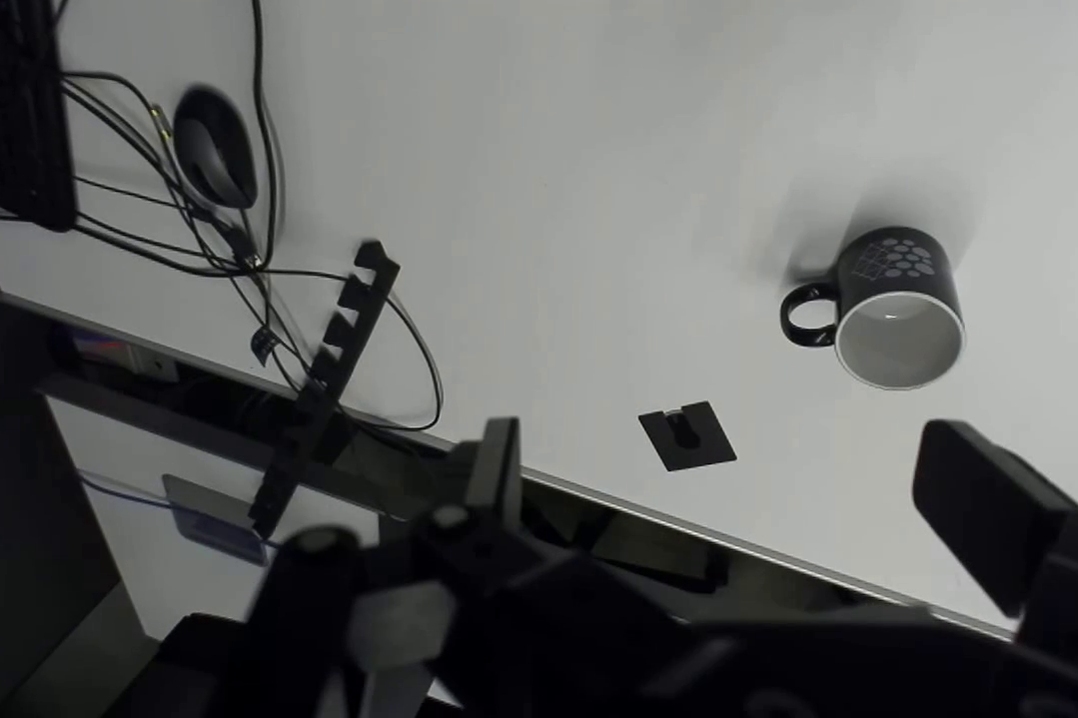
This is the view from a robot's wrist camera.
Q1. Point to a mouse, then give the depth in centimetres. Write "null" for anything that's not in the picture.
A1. [214, 148], 68.7 centimetres

